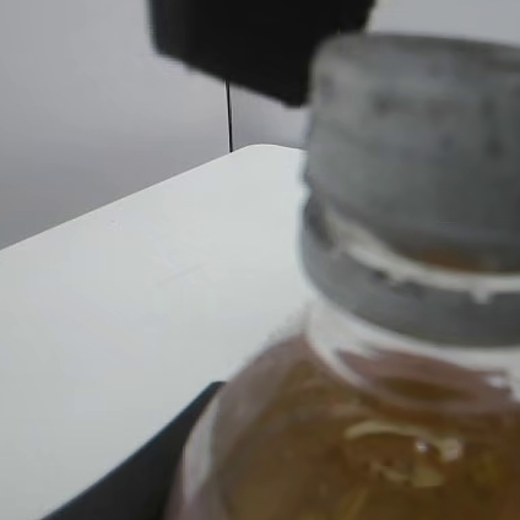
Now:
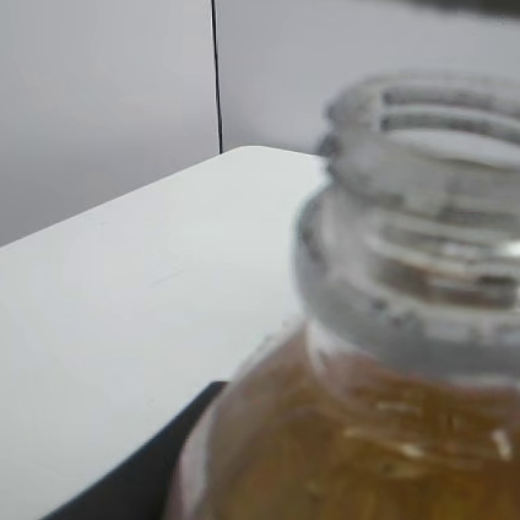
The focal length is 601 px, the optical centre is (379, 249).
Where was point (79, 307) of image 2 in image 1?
[90, 303]
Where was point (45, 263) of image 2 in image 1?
[58, 260]
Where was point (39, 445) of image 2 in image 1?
[52, 437]
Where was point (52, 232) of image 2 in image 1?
[64, 230]
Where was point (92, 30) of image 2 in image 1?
[103, 31]
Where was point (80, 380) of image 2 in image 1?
[92, 374]
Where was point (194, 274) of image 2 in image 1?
[203, 271]
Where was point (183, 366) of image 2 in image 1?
[192, 360]
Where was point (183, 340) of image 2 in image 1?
[192, 335]
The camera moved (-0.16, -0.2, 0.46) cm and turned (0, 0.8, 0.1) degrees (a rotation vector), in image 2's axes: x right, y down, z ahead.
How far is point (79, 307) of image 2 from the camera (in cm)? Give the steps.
Match in image 1: (90, 303)
Lens distortion: small
With the camera's turn undone = (90, 303) rotated by (0, -0.8, -0.1) degrees = (80, 304)
Parallax in y = 304 - 307 = -3 px, too small to triangulate
Estimated depth ~ 40.7 cm
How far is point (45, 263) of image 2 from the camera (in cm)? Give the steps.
Match in image 1: (58, 260)
Lens distortion: small
With the camera's turn undone = (58, 260) rotated by (0, -0.8, -0.1) degrees = (47, 261)
Parallax in x = 47 - 45 = 2 px, too small to triangulate
Estimated depth ~ 45.7 cm
